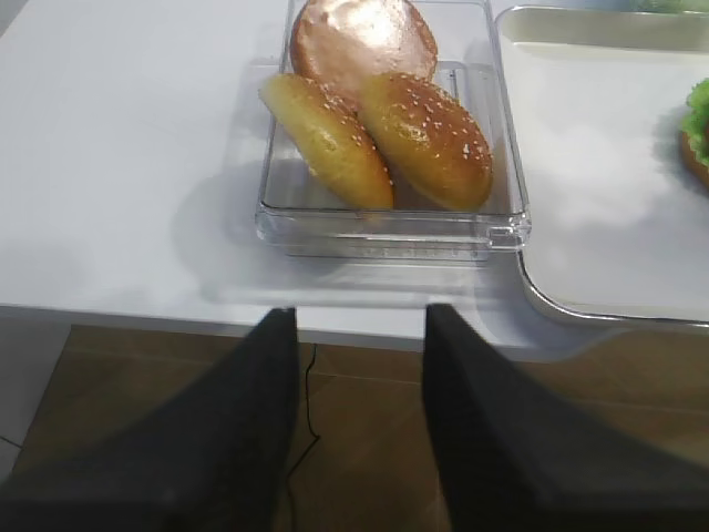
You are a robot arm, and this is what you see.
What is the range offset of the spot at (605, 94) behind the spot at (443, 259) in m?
0.099 m

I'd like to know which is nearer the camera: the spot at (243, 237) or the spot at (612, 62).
the spot at (243, 237)

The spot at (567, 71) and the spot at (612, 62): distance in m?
0.039 m

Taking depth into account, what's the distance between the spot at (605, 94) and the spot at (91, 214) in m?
0.380 m

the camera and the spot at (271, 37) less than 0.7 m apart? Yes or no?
yes

